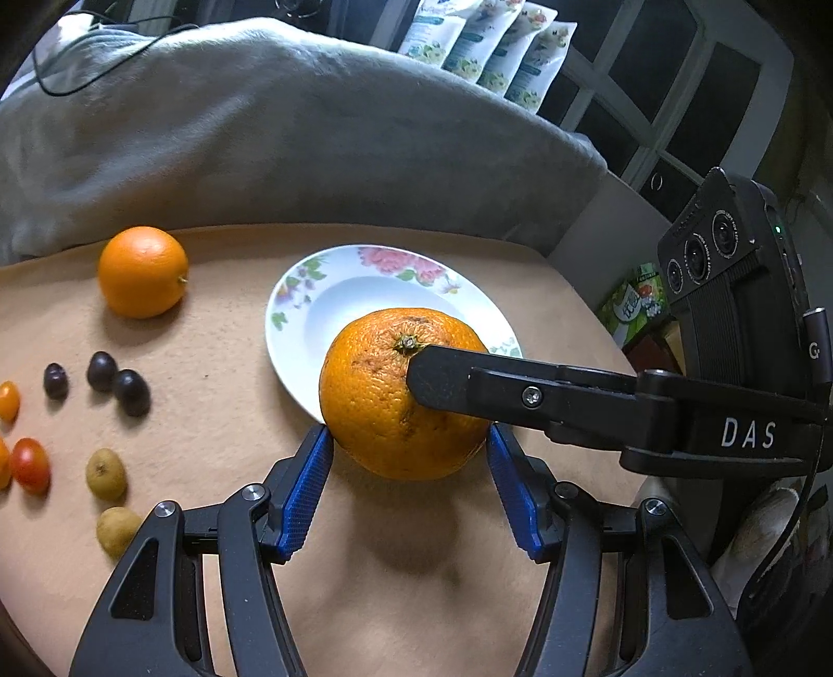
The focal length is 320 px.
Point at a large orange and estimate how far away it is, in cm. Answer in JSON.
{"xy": [377, 422], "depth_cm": 10.2}
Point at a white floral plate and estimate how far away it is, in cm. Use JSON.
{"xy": [337, 285], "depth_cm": 23.7}
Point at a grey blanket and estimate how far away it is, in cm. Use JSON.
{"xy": [255, 121], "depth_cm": 17.3}
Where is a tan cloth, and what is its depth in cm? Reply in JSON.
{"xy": [406, 579], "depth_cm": 13.4}
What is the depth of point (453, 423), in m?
0.10
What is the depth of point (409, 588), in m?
0.13
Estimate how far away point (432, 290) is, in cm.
26.9
